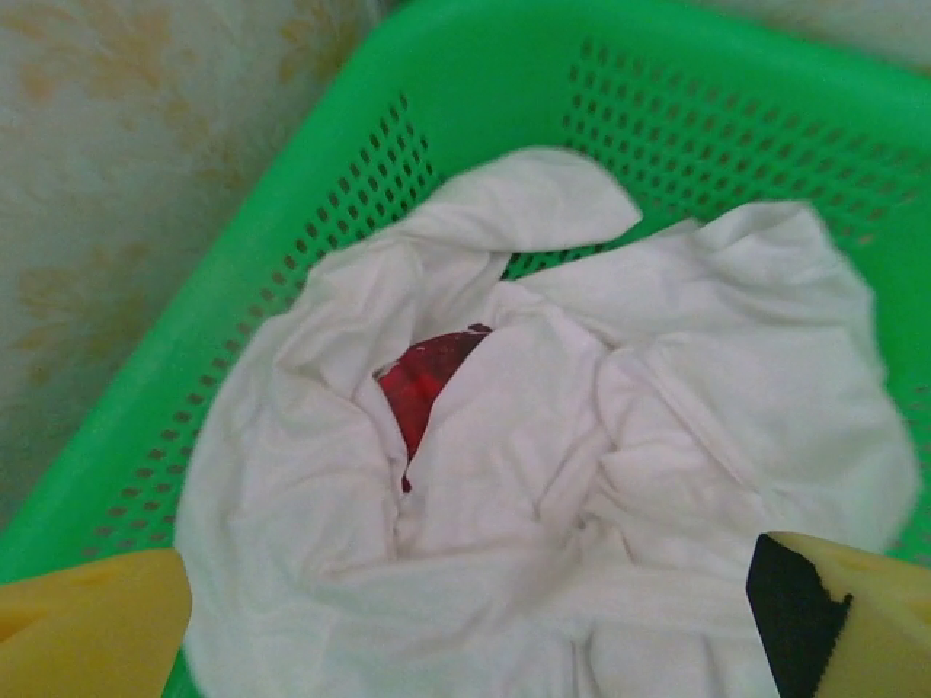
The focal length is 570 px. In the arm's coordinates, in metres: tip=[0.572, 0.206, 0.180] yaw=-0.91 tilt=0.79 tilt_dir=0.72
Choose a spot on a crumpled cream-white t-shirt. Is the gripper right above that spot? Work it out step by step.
Crumpled cream-white t-shirt: at (582, 436)
Going straight down, the gripper lands at: (491, 554)
Error right in the image ≈ 0.037 m
Error up in the image ≈ 0.044 m
Image right, in the arm's axes = (cos(yaw), sin(yaw)) = (cos(-0.91), sin(-0.91)) = (0.614, -0.790)
Image up, in the arm's axes = (-sin(yaw), cos(yaw)) = (0.790, 0.614)
Move = error right * image right + error up * image up = 0.037 * (0.614, -0.790) + 0.044 * (0.790, 0.614) = (0.057, -0.002) m
New position = tip + move = (0.572, 0.206) + (0.057, -0.002) = (0.629, 0.204) m
Length of the move = sqrt(0.057^2 + (-0.002)^2) = 0.057 m
Lined up (within 0.02 m)? 0.057 >= 0.02, so no
